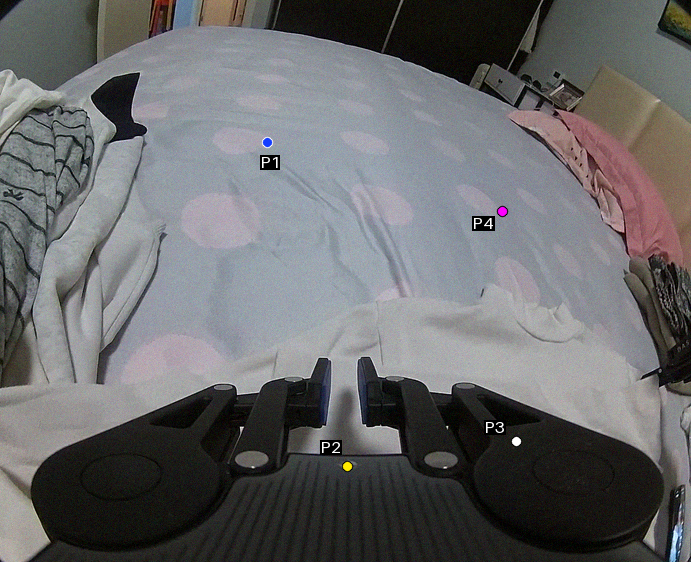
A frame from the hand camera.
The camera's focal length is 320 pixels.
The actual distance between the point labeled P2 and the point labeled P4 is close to 47.8 cm.
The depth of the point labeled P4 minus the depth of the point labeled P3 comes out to 38.4 cm.
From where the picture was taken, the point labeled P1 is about 36.8 cm away.
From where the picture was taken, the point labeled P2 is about 5.9 cm away.
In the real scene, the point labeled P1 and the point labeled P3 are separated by 40.3 cm, point to point.
